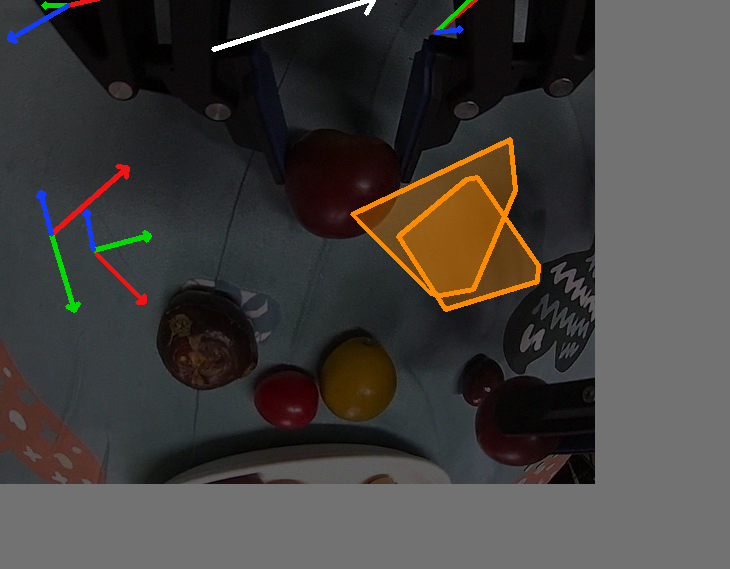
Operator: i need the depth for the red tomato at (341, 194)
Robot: Approximately 9.9 cm
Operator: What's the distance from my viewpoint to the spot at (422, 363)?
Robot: Approximately 17.5 cm
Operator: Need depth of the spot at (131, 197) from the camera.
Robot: Approximately 12.8 cm
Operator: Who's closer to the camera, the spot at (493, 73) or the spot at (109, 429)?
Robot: The spot at (493, 73)
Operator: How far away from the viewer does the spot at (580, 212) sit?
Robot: Approximately 16.5 cm
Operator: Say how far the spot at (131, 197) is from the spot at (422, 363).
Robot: Approximately 17.4 cm
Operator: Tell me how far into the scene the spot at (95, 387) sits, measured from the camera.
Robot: Approximately 14.8 cm
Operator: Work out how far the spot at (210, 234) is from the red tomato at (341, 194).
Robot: Approximately 6.4 cm
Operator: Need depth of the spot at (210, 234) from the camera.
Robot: Approximately 13.8 cm
